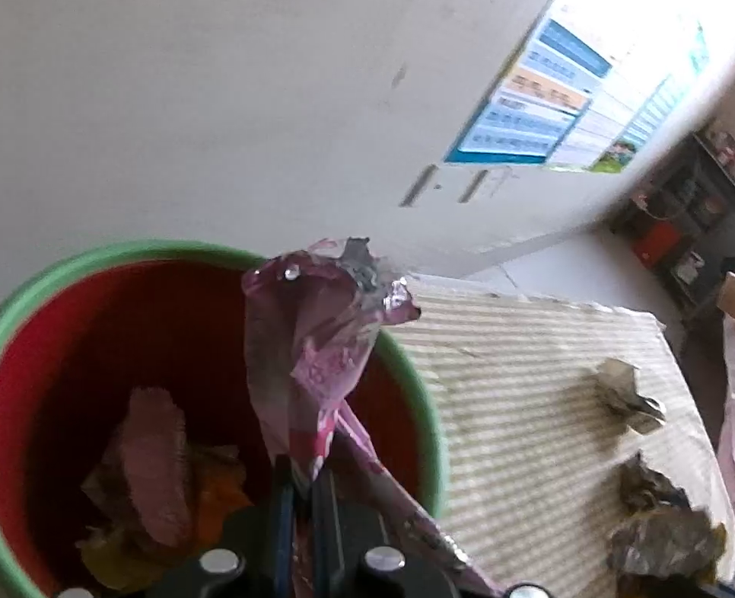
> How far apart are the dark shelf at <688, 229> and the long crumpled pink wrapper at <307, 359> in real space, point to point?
Approximately 2.698 m
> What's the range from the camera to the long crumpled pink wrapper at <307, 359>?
Approximately 0.097 m
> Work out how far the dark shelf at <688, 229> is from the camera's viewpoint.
Approximately 2.091 m
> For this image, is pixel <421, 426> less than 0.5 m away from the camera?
Yes
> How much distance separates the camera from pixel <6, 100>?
Approximately 0.230 m
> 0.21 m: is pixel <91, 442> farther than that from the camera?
Yes
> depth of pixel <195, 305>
Approximately 0.291 m
